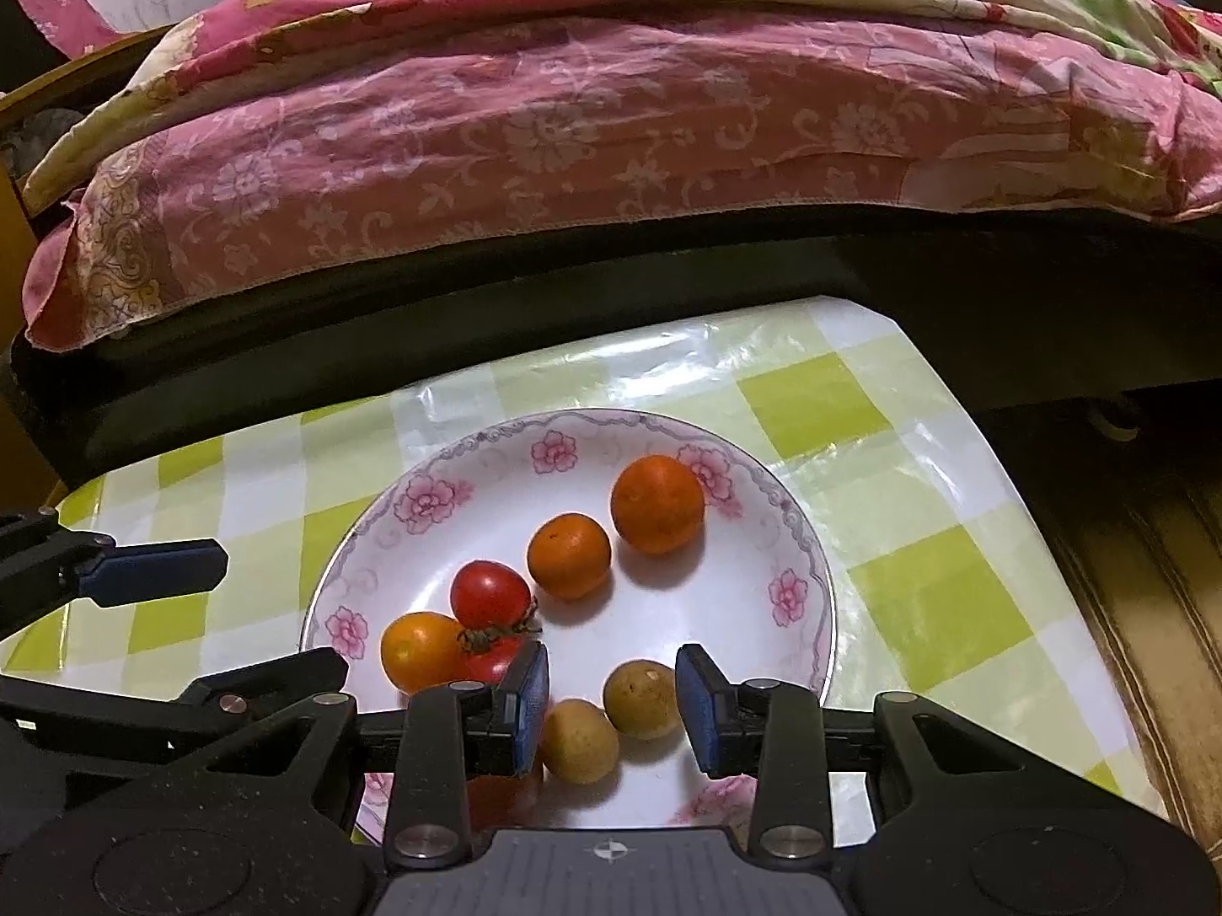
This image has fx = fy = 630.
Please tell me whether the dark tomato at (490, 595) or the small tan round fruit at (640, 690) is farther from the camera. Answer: The dark tomato.
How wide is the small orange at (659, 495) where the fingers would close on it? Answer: 3.4 cm.
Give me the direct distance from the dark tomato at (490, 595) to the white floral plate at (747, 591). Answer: 9.0 cm.
